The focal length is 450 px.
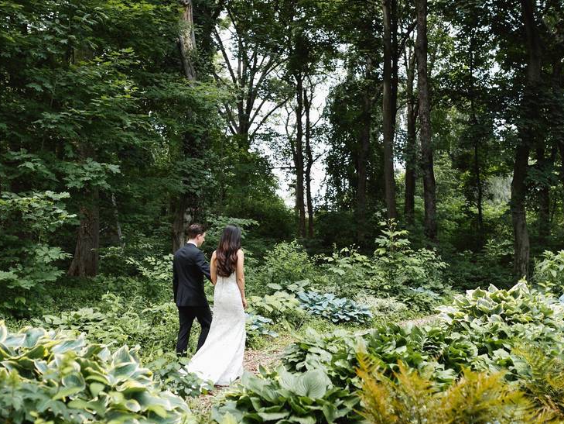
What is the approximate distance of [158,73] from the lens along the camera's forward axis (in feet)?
38.5

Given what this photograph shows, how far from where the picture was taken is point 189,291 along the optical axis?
19.3 ft

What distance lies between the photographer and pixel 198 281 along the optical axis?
19.3 ft

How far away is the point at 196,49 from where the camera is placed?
12.9m

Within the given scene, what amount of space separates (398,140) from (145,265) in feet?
46.8

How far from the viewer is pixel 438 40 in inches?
857

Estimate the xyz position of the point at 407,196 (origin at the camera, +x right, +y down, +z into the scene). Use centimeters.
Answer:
(532, -65, 1921)

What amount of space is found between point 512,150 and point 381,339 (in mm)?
13570

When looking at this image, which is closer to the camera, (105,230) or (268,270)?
(268,270)

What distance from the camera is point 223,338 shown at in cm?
569

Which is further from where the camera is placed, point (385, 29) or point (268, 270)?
point (385, 29)

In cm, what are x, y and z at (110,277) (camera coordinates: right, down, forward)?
(-408, 155, 1065)

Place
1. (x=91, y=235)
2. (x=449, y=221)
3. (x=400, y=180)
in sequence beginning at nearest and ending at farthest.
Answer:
(x=91, y=235) → (x=449, y=221) → (x=400, y=180)

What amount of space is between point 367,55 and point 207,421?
19082 millimetres

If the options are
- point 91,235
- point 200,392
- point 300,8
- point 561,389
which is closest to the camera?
point 561,389

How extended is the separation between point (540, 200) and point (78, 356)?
1833 centimetres

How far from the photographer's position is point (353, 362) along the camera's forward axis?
3796mm

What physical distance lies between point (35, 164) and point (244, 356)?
4832mm

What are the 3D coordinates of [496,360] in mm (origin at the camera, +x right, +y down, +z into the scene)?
(1972, 1361, 4131)

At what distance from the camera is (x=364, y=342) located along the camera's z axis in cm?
389

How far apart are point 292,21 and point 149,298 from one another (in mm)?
15638

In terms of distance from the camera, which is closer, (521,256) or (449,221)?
(521,256)

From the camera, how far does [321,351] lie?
4.17 m
